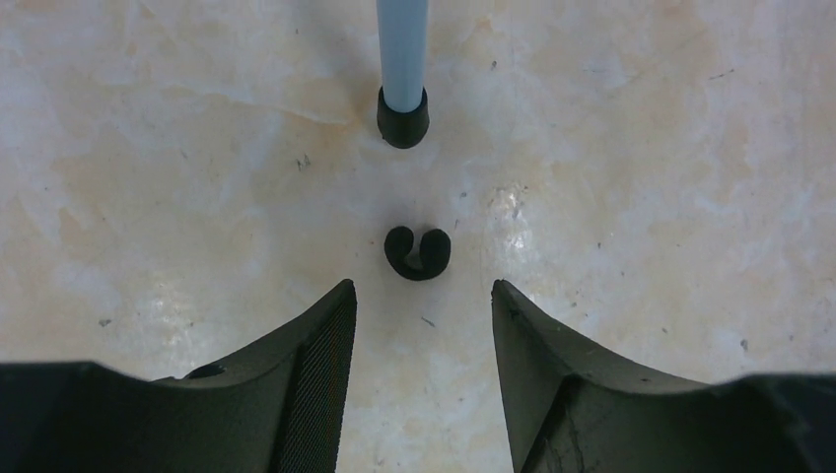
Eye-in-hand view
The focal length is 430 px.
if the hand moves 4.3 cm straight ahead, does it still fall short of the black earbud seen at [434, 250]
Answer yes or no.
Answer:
no
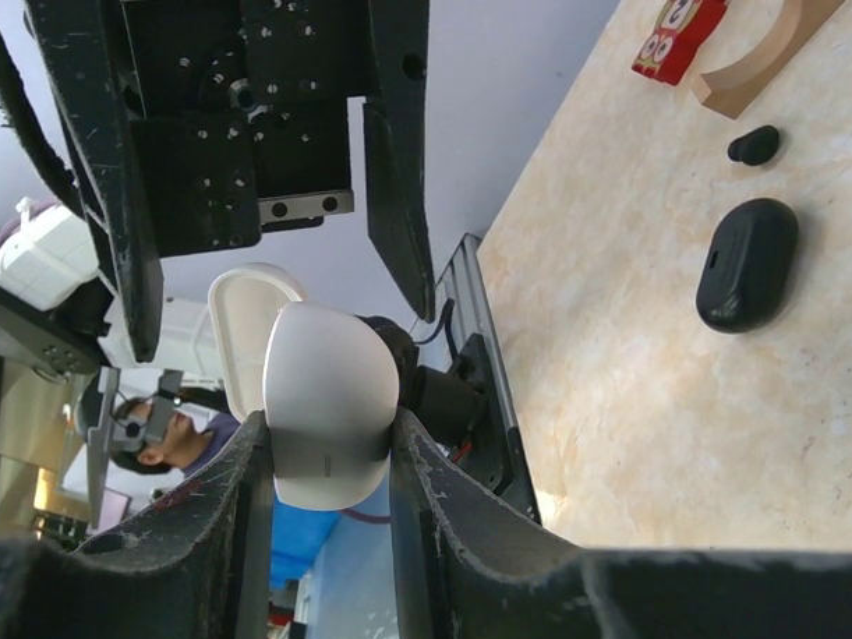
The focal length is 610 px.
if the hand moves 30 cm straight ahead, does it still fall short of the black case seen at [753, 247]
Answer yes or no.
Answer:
no
